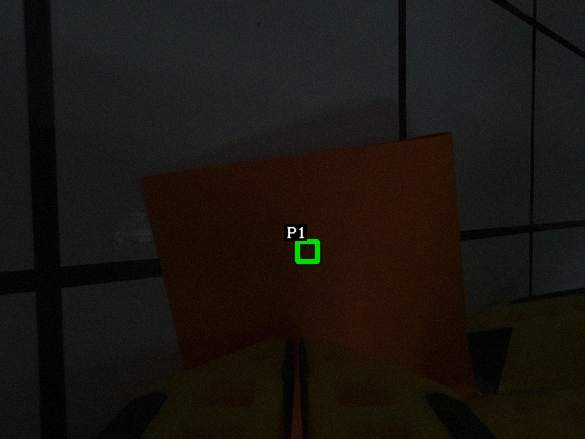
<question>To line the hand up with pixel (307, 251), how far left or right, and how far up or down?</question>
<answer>right: 0.3 cm, up: 2.3 cm</answer>
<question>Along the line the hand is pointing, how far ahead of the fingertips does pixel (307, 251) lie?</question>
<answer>1.3 cm</answer>
